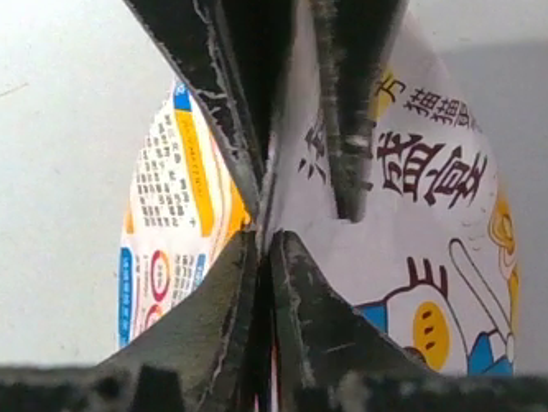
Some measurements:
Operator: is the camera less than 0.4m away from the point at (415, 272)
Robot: Yes.
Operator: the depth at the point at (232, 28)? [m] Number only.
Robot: 0.114
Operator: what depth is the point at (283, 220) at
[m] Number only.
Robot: 0.155
